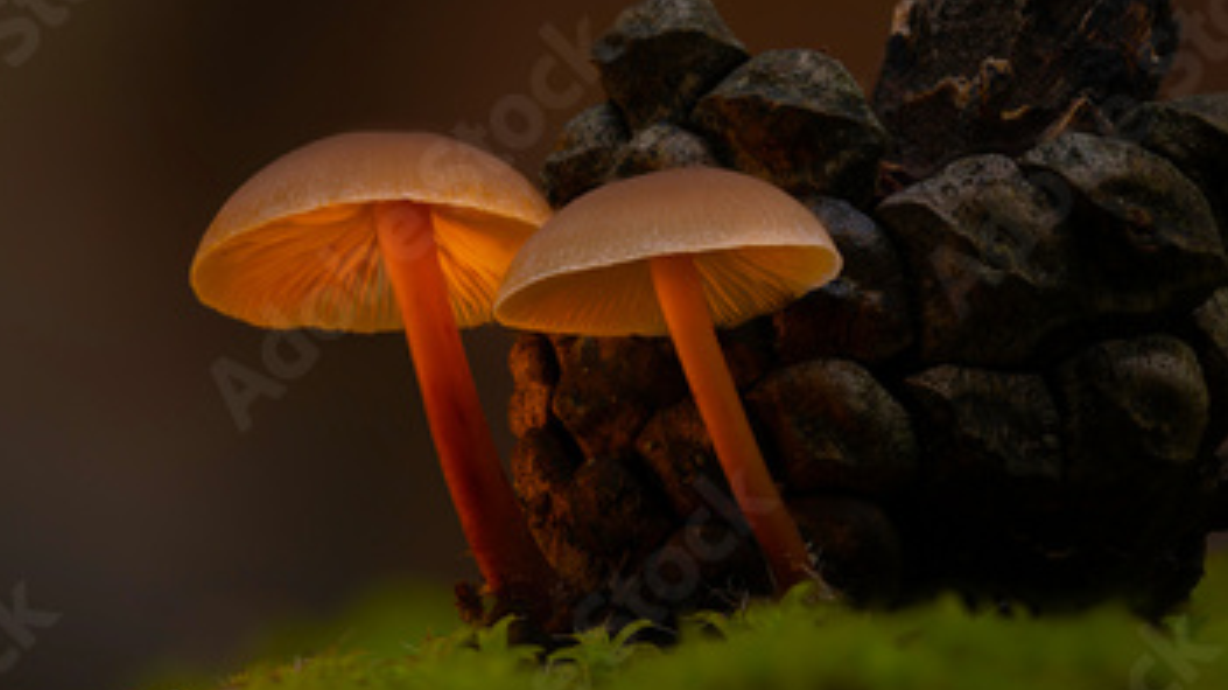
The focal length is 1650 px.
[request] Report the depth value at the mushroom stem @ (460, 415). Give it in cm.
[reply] 10.4 cm
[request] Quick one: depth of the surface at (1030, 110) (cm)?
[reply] 9.8 cm
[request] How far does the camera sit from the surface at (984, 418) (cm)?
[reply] 8.8 cm
